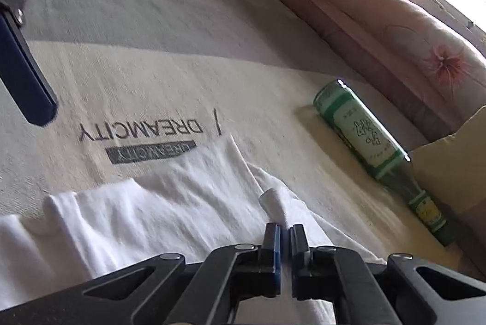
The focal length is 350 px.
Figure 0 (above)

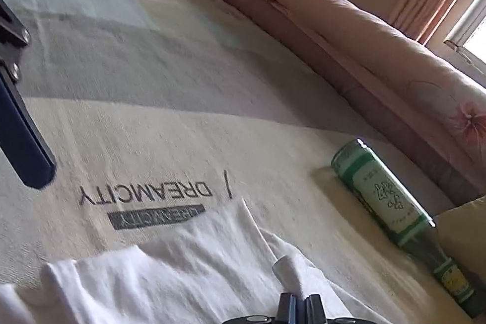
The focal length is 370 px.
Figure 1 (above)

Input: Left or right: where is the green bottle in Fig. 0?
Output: right
